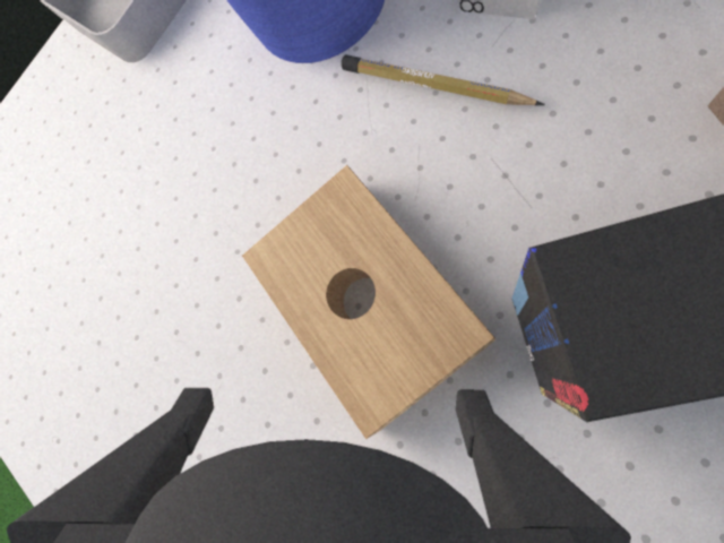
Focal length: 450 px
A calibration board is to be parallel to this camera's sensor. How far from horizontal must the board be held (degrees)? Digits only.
19
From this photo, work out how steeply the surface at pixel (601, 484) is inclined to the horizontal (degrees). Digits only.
0
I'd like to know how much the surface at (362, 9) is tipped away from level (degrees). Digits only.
87
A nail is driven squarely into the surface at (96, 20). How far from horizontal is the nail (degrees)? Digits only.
90
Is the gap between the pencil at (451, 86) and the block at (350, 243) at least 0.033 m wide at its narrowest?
Yes
